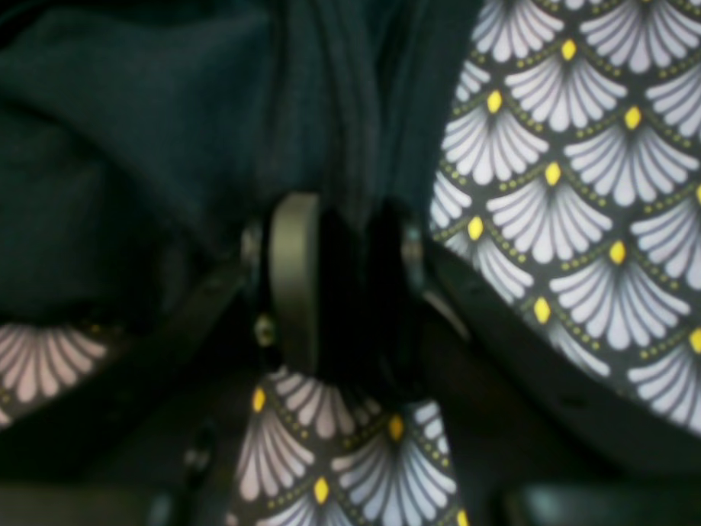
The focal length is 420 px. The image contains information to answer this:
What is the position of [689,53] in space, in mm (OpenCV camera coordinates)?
(113, -70, 138)

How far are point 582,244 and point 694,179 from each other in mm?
43

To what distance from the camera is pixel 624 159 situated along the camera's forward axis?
0.443 feet

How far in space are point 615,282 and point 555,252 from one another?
2.0 cm

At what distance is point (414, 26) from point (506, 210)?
65mm

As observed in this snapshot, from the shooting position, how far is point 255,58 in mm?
132

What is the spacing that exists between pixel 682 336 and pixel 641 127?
0.068m

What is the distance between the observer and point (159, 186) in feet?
0.390

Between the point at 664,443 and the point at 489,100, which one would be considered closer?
the point at 664,443

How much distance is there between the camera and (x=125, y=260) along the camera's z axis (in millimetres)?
122

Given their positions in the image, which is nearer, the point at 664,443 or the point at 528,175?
the point at 664,443

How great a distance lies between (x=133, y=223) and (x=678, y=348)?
168 millimetres

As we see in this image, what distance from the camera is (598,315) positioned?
0.128 meters

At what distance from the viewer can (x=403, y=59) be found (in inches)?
5.09

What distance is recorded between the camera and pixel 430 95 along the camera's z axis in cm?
12.9

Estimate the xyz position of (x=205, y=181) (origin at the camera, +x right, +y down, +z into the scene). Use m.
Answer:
(-0.043, -0.024, 0.124)

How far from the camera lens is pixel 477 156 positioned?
0.136m

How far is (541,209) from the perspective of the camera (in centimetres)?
13.3

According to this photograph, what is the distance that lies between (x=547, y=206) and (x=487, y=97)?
0.041 meters

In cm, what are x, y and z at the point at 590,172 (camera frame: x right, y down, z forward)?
(7.8, -2.9, 13.5)
